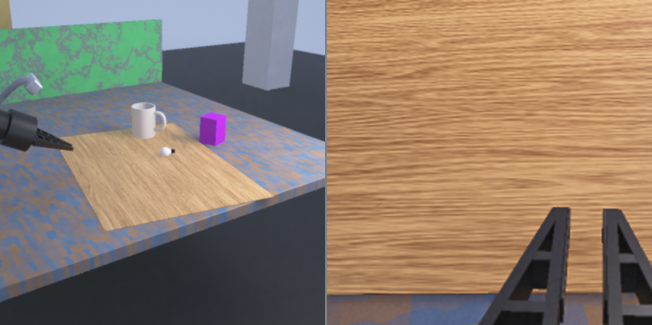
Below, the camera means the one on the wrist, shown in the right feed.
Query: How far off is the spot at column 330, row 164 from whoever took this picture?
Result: I'd estimate 0.297 metres.
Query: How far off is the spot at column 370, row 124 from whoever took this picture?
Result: I'd estimate 0.305 metres.
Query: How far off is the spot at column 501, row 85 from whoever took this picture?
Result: I'd estimate 0.296 metres.
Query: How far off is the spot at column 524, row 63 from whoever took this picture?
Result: I'd estimate 0.300 metres.
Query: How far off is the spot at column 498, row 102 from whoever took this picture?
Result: I'd estimate 0.290 metres.
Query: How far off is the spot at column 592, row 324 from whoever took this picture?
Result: I'd estimate 0.220 metres.
